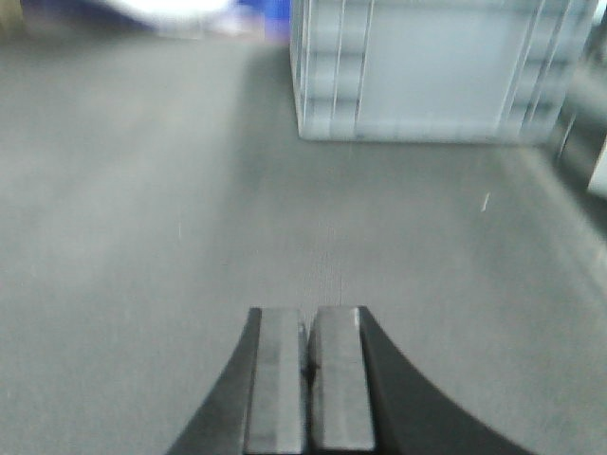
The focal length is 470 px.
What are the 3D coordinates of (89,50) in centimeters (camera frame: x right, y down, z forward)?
(-45.8, -34.8, 102.0)

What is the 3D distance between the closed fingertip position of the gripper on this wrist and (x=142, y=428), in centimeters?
24.6

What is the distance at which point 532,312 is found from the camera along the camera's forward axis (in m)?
0.425

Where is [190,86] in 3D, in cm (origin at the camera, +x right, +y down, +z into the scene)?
(-21.0, -23.5, 88.2)

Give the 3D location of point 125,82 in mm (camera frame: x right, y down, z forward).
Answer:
(-328, -240, 878)

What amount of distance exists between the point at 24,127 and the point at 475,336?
671 mm

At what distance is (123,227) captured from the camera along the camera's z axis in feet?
1.640

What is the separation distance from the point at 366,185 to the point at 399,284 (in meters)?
0.190

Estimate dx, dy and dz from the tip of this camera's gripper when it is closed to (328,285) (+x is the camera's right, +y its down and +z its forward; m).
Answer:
(0.024, 0.039, 0.321)

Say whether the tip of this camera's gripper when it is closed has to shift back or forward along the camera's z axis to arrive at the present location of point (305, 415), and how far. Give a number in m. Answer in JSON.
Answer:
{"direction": "back", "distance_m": 0.041}

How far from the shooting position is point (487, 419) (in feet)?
1.086

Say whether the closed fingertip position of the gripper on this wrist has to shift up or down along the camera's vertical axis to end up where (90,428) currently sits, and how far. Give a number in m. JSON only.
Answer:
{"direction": "down", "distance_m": 0.112}

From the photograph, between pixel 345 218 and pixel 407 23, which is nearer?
pixel 345 218

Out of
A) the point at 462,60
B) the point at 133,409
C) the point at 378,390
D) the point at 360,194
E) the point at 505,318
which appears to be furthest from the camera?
the point at 462,60

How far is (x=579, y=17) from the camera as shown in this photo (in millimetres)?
634

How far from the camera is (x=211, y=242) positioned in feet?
1.605

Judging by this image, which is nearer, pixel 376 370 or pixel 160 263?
pixel 376 370

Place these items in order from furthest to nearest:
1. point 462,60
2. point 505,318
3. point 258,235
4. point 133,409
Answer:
point 462,60
point 258,235
point 505,318
point 133,409

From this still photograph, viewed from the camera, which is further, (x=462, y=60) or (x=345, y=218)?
(x=462, y=60)

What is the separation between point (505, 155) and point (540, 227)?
184 mm

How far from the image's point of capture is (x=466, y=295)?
0.440m

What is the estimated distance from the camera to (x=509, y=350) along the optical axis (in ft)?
1.266

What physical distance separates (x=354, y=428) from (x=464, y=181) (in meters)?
0.584

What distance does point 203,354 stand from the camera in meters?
0.366

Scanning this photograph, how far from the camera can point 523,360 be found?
37.7 cm

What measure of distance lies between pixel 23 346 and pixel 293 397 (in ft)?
1.177

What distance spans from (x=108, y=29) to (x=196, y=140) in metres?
0.677
